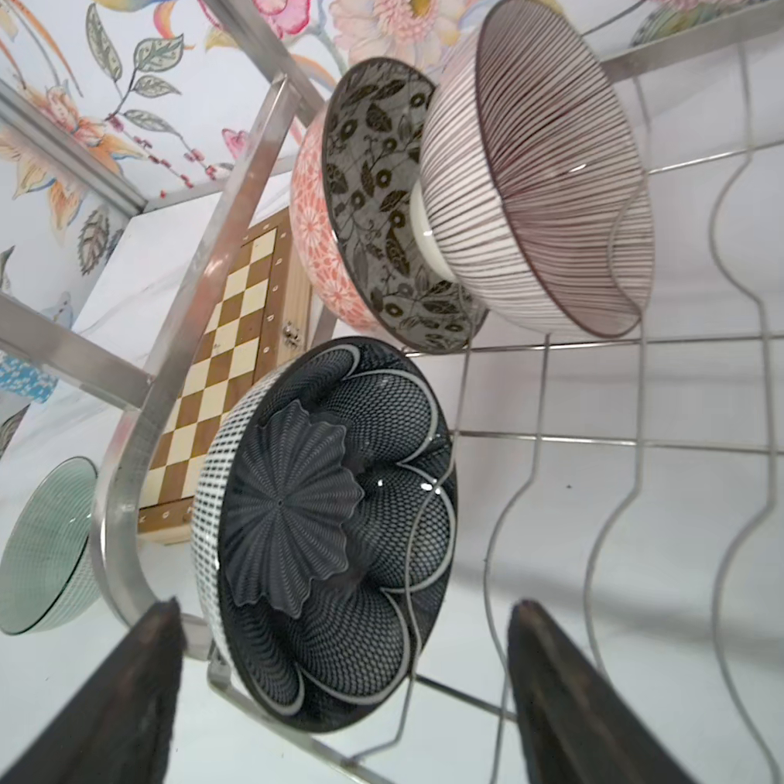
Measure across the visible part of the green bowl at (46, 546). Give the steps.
Actual size: about 11.4 cm
Opposite edges: (45, 478), (47, 630)
Size in pixels = sqrt((47 - 45)^2 + (630 - 478)^2) = 152 px
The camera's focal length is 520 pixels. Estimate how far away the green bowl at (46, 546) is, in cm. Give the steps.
Distance from the camera = focal length * actual size / size in pixels = 520 * 11.4 / 152 = 39.0 cm
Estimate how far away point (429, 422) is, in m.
0.21
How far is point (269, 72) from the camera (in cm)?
24.4
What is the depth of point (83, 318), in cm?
69.1
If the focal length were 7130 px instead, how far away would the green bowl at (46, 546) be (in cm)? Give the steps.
Distance from the camera = focal length * actual size / size in pixels = 7130 * 11.4 / 152 = 534.8 cm
